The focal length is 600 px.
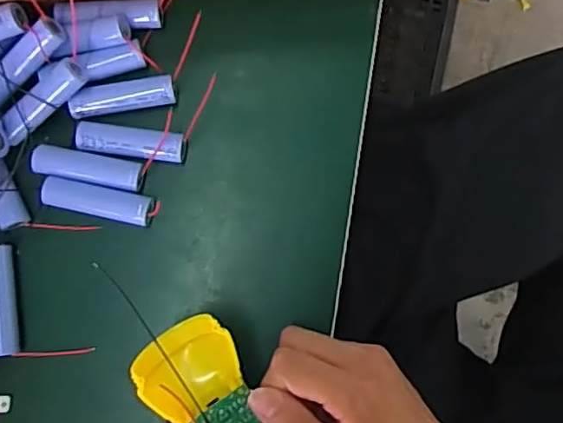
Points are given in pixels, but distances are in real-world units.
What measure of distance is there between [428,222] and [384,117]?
0.422ft

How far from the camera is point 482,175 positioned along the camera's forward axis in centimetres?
43.4

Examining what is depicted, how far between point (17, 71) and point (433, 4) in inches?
33.29

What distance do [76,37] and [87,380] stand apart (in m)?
0.21

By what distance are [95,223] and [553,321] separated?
401 millimetres

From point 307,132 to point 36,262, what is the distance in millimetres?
195

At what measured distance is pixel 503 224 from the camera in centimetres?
44.8

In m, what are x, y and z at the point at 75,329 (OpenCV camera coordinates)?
(-0.129, 0.073, 0.374)

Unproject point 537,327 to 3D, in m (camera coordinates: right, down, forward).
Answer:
(0.234, 0.105, 0.544)

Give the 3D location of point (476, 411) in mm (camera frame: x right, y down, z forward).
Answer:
(162, 166, 496)

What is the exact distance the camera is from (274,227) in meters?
0.42

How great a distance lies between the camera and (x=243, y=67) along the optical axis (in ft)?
1.30

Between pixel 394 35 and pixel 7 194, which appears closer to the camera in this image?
pixel 7 194

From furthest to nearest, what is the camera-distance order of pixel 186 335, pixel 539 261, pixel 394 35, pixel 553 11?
pixel 553 11 > pixel 394 35 > pixel 539 261 > pixel 186 335

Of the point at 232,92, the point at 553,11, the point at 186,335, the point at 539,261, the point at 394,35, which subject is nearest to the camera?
the point at 186,335

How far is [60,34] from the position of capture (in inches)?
13.97

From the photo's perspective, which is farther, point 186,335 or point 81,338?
point 81,338

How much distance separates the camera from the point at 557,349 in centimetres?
51.6

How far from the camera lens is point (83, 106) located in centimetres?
37.2

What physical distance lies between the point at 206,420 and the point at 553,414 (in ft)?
1.09

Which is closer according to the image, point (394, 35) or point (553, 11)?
point (394, 35)

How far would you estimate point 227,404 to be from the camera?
0.30 meters

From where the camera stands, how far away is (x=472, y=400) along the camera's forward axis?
50.3 cm
